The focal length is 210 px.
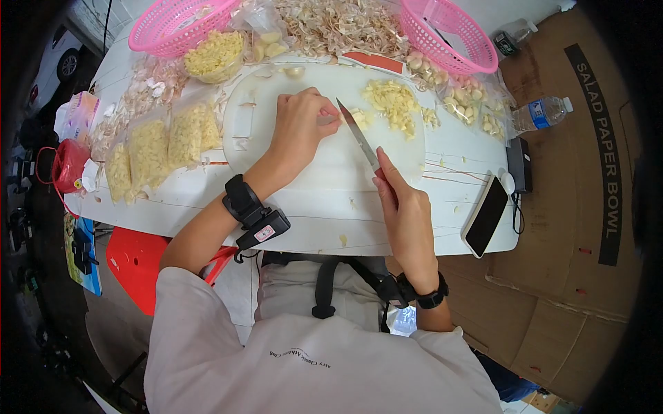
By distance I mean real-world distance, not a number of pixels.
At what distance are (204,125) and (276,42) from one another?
0.18 m

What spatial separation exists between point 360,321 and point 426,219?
0.23 m

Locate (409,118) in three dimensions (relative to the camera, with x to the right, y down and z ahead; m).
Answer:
(0.133, -0.141, 0.299)

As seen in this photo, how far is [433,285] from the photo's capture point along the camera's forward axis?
0.764 ft

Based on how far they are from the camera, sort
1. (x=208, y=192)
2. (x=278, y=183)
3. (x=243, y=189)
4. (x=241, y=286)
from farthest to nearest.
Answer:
(x=241, y=286), (x=208, y=192), (x=278, y=183), (x=243, y=189)

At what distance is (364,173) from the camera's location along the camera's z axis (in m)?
0.31

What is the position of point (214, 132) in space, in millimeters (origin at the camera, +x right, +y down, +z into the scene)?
(-161, -108, 262)

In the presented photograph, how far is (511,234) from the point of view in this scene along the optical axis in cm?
36.1

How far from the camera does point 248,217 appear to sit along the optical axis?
0.25m

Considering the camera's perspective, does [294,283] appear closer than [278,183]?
No

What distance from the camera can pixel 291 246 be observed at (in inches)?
11.72

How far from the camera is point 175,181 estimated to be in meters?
0.27

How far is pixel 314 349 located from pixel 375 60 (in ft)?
1.48

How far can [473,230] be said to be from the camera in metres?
0.33

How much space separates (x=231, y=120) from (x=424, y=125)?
0.32 metres

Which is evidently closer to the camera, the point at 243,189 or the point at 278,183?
the point at 243,189

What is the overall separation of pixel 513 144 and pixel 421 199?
1.261 feet

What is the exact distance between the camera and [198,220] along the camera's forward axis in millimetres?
228

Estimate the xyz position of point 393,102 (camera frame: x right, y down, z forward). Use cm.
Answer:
(10.8, -16.6, 29.5)

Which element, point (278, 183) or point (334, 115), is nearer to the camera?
point (278, 183)

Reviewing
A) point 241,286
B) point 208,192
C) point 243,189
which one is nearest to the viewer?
point 243,189

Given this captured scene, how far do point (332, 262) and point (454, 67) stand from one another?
46.6cm

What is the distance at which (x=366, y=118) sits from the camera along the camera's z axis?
0.30m
